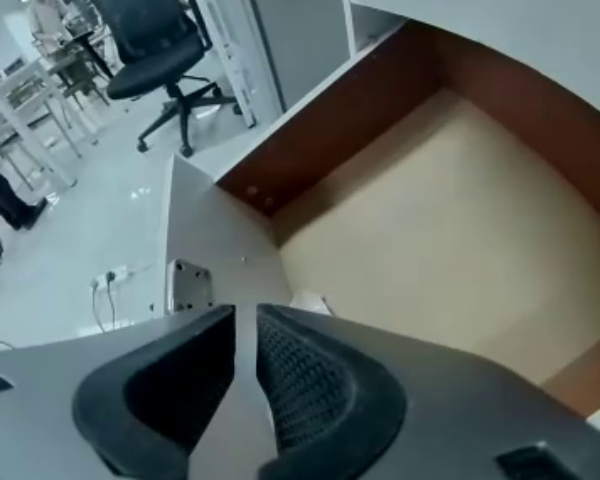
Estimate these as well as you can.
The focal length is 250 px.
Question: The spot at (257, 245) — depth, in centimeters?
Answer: 27.7 centimeters

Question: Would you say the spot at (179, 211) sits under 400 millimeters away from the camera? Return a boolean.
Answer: True

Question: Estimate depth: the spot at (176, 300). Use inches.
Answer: 6.0 inches

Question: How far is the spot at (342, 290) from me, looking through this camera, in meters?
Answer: 0.252 meters

